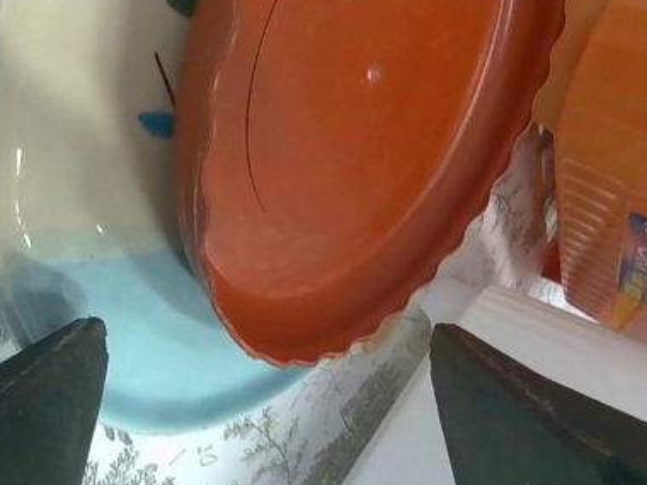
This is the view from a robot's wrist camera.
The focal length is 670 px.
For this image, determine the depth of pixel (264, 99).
About 16.5 cm
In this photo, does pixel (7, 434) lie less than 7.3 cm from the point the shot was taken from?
No
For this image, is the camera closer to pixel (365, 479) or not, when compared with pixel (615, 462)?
No
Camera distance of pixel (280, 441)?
About 28.9 cm
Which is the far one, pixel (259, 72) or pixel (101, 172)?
Pixel (259, 72)
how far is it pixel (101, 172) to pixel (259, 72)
About 4.6 cm
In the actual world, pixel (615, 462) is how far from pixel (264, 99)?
About 11.7 cm
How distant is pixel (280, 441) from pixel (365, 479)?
About 5.3 cm
